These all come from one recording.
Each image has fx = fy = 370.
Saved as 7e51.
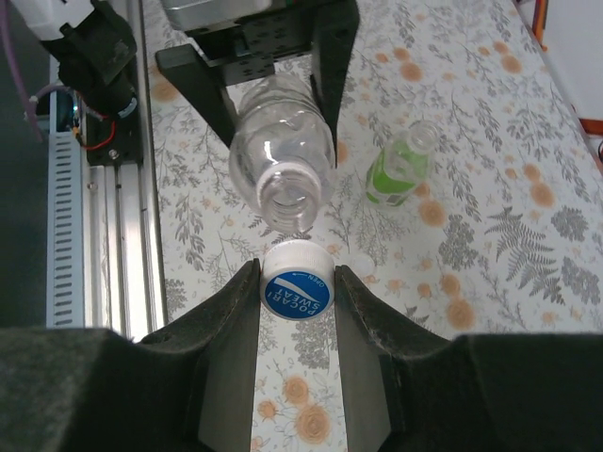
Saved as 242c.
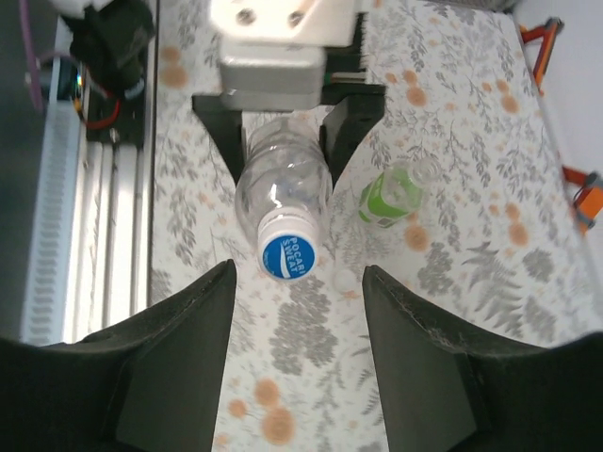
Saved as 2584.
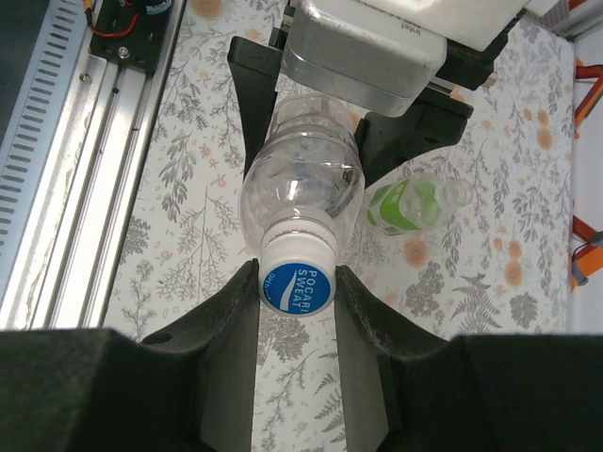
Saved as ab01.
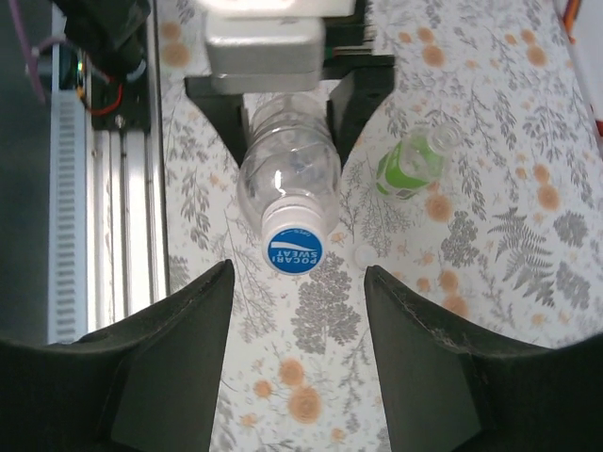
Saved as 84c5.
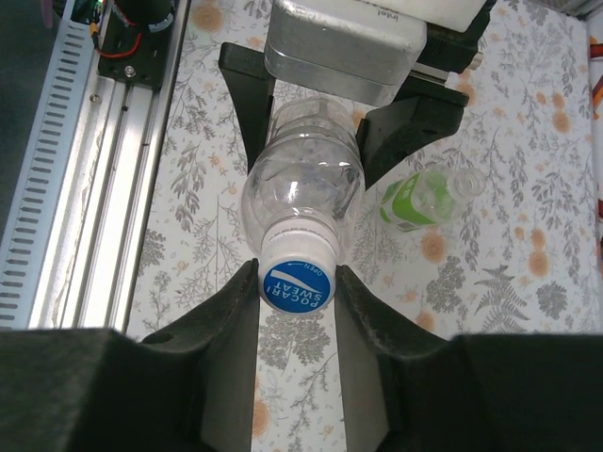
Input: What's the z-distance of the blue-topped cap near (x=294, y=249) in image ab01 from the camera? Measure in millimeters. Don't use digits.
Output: One hundred sixty-four millimetres
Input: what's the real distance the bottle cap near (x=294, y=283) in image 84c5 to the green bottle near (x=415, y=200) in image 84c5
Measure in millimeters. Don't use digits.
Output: Three hundred nine millimetres
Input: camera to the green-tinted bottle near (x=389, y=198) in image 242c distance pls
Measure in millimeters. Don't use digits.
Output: Four hundred fifty-five millimetres
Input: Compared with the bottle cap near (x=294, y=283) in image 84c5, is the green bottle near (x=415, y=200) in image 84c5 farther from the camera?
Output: Yes
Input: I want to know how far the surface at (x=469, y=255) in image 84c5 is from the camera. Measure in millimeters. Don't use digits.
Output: Five hundred forty-four millimetres
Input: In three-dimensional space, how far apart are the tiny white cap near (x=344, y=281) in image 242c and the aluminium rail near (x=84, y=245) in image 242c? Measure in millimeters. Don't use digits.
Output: Three hundred thirty-seven millimetres
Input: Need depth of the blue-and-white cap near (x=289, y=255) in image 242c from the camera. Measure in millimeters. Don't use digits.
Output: One hundred seventy-five millimetres
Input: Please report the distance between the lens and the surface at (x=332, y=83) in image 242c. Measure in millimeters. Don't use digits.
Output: Two hundred one millimetres
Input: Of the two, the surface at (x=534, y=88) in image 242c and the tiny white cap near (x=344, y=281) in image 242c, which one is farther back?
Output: The surface at (x=534, y=88) in image 242c
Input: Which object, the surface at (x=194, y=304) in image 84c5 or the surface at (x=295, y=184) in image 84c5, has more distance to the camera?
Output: The surface at (x=194, y=304) in image 84c5
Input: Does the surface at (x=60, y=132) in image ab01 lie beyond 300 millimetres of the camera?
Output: Yes
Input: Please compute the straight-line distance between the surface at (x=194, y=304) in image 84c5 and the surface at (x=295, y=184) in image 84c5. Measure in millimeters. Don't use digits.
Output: Three hundred six millimetres
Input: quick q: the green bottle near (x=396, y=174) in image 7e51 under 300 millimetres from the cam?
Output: No
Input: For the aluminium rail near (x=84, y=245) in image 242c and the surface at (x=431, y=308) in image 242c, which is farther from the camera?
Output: The aluminium rail near (x=84, y=245) in image 242c
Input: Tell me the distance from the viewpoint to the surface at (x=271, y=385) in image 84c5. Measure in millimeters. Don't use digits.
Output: Four hundred thirty-two millimetres
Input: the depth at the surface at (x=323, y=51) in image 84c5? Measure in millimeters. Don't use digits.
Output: One hundred millimetres
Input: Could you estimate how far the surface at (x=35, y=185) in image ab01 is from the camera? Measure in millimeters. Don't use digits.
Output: Four hundred forty-nine millimetres
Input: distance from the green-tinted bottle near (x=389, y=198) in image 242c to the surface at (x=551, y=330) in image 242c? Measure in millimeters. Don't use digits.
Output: Three hundred seventy-two millimetres
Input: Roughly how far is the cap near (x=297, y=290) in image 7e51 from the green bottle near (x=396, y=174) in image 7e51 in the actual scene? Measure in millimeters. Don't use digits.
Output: Three hundred twenty-nine millimetres
